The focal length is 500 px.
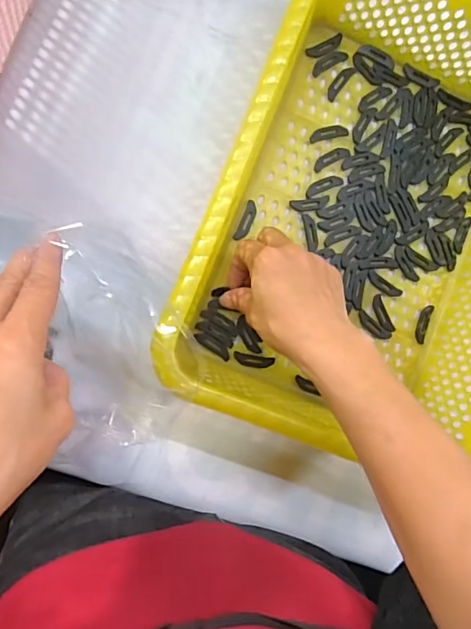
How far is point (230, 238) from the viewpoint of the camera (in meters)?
0.423

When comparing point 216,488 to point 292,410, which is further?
point 216,488

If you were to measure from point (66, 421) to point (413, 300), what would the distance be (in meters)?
0.326

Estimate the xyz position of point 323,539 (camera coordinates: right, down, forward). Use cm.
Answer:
(7.7, 19.7, 43.8)

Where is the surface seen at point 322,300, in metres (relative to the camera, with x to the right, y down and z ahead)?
(0.059, -0.009, 0.340)

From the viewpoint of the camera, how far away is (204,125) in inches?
16.67

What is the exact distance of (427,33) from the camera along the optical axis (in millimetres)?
409

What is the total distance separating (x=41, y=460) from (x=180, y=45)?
35.3 cm

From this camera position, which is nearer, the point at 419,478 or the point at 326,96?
the point at 419,478

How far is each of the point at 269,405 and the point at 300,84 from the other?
10.92 inches

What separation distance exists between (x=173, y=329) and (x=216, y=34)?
10.44 inches

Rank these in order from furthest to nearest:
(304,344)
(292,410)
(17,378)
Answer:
(292,410) > (304,344) > (17,378)

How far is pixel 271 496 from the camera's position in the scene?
43.3 centimetres

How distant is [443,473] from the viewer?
26.6 cm

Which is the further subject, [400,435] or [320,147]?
[320,147]

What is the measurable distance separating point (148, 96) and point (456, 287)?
0.314 m

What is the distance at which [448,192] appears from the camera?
45.4 cm

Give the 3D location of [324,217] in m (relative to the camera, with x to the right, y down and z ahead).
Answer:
(0.077, -0.085, 0.436)

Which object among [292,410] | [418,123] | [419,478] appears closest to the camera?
[419,478]

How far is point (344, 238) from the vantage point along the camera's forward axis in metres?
0.440

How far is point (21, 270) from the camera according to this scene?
267 millimetres

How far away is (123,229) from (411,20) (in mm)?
290

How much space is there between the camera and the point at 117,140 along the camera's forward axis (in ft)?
1.346
